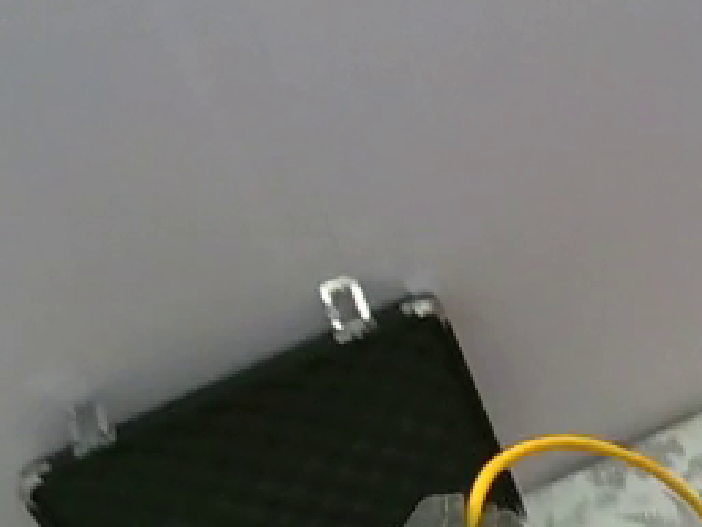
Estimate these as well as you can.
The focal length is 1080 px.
The estimated depth of the surface at <288, 170> from the camera is sixty-eight centimetres.
From the lens, the surface at <566, 187> is about seventy-three centimetres away.
Measured from the camera, the surface at <285, 397> is seventy-one centimetres away.
The depth at the surface at <490, 408> is eighty centimetres.
Depth comparison of the surface at <498, 315> and the surface at <468, 25>: the farther is the surface at <498, 315>.
